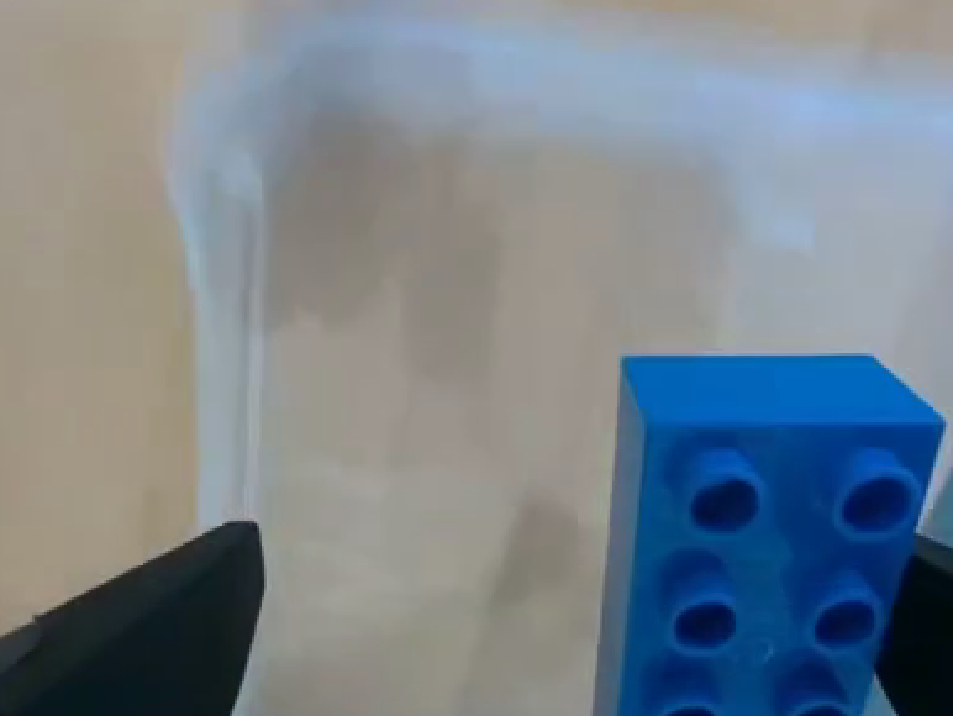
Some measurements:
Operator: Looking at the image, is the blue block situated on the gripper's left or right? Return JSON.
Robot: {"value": "right"}
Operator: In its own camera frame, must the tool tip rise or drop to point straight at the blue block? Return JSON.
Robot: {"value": "up"}
